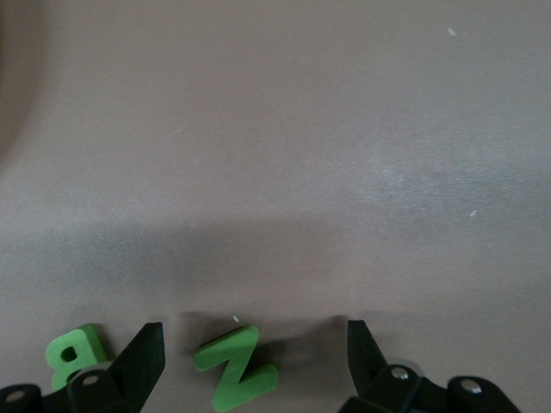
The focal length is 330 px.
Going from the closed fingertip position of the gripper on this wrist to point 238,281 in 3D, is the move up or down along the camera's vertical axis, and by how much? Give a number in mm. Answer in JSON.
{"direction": "up", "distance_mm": 24}

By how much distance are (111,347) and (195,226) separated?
0.073 meters

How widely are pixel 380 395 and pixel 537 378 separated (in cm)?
10.9

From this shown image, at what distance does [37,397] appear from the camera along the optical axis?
0.330 feet

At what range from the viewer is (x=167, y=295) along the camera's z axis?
162 mm

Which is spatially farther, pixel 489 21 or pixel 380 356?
pixel 489 21

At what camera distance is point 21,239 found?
0.546 ft

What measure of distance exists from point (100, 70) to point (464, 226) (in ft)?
0.638

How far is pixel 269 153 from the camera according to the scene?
161 mm

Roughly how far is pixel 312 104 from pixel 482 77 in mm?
82

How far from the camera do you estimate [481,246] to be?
15.5 cm

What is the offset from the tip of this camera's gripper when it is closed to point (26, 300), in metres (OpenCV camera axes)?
(-0.115, -0.013, 0.001)

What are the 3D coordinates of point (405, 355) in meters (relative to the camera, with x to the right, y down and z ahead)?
(0.060, 0.069, 0.155)

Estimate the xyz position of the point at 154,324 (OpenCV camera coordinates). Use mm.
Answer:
(-54, 51, 145)

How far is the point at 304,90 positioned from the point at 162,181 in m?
0.082

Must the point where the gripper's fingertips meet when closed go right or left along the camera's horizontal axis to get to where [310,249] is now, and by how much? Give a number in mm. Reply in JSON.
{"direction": "right", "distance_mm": 26}

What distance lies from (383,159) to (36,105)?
0.578 ft

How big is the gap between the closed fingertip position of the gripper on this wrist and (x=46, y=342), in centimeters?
10.4

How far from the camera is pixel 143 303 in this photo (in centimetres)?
16.2

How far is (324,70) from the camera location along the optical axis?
0.162 metres

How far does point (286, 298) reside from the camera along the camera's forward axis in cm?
15.9

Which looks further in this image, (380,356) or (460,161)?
(460,161)

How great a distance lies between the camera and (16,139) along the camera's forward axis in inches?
6.62

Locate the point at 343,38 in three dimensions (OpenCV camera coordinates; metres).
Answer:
(0.032, -0.083, 0.162)
